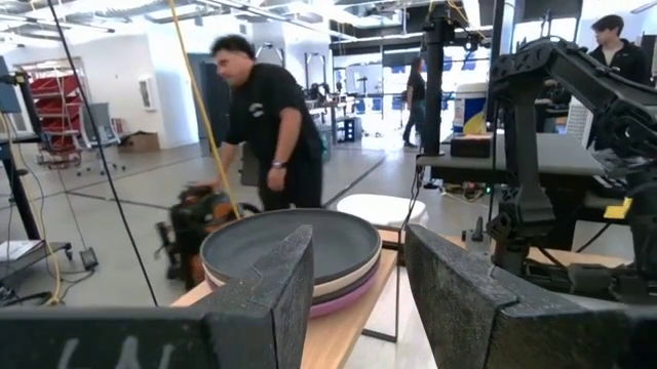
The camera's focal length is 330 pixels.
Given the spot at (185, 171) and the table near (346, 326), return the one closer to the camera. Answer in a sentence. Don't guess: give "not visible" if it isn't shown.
The table near (346, 326) is closer to the camera.

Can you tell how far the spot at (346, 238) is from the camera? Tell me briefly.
0.39 meters, roughly.

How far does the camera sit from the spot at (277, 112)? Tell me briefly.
1.45 meters.

